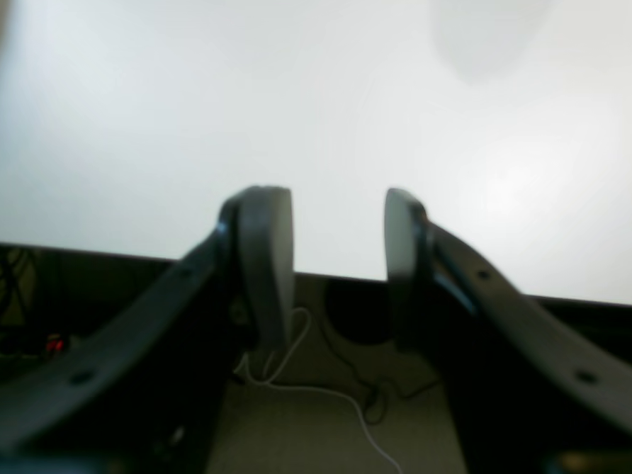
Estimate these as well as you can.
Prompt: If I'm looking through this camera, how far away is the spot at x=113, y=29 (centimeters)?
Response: 21.9 centimeters

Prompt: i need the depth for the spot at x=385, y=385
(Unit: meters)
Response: 0.934 meters

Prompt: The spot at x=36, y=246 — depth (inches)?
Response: 7.9 inches

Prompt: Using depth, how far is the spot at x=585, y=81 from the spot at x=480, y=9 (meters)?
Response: 0.089 meters

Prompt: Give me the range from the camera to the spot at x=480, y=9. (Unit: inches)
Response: 10.0 inches

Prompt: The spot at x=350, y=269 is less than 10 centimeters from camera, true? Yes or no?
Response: no

